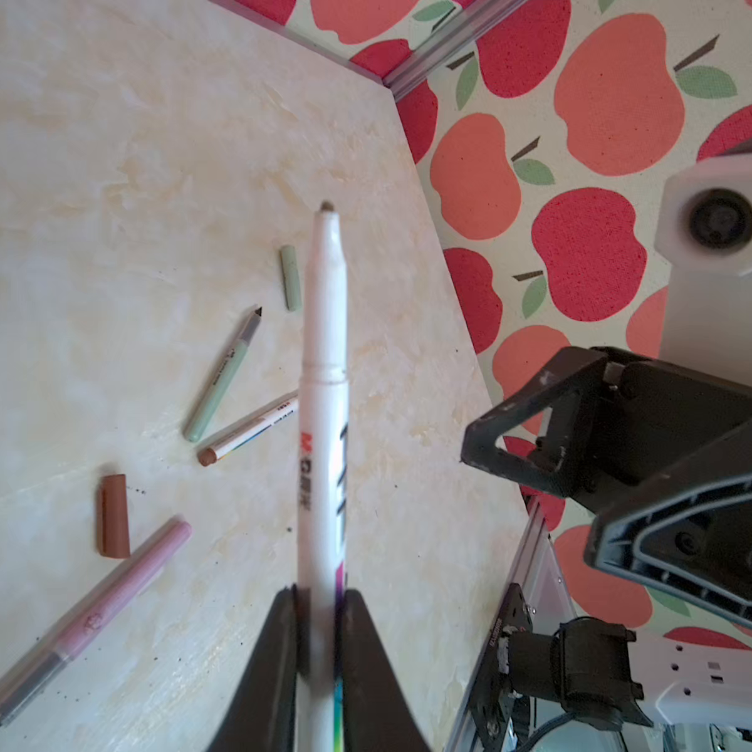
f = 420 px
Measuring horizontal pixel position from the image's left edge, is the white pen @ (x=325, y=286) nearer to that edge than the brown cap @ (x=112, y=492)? no
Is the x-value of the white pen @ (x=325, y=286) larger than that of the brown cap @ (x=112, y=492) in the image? yes
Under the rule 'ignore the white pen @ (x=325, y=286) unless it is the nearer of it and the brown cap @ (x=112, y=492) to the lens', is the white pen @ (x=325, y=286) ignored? no
